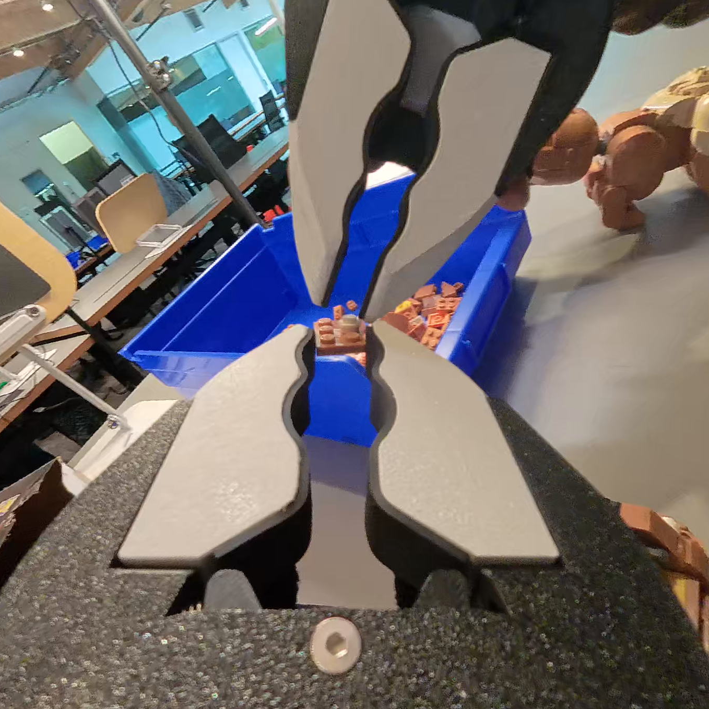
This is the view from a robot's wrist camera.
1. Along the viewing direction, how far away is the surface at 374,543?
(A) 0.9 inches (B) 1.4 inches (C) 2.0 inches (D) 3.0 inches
(D)
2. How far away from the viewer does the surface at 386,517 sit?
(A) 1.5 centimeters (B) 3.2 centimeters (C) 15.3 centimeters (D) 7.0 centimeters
(D)
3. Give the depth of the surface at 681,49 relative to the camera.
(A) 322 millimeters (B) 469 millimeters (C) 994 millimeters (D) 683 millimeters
(D)
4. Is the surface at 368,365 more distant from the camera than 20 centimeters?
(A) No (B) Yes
(A)
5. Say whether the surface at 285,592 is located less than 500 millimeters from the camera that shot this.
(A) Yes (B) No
(A)
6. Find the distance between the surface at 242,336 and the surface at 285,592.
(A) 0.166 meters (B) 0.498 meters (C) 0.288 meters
(C)
